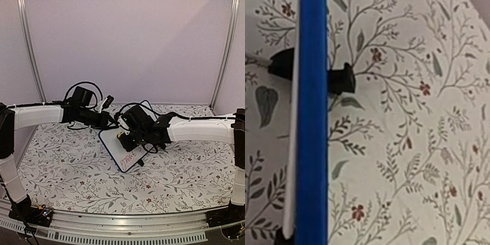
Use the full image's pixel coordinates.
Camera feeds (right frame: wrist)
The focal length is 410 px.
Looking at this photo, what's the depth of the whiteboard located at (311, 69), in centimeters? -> 8.1 cm
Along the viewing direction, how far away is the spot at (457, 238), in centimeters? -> 40.9 cm
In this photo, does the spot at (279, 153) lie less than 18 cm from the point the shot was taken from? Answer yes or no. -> no
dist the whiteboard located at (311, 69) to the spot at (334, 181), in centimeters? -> 24.6 cm
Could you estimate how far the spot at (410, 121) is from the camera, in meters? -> 0.410 m
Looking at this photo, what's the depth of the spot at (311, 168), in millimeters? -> 75 mm
